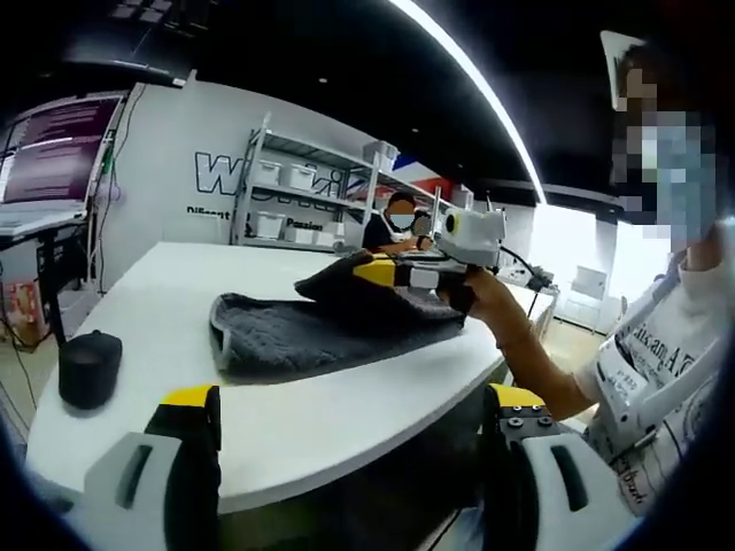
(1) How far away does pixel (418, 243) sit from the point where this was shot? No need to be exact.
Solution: 65 inches.
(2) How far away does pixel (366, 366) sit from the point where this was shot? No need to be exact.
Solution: 10 inches.
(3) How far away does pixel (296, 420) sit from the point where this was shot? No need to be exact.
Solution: 6 inches.
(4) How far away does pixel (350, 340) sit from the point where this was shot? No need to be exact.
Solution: 11 inches.
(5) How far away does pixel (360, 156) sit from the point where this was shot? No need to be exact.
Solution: 135 inches.
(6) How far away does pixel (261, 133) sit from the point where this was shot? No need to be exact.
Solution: 74 inches.
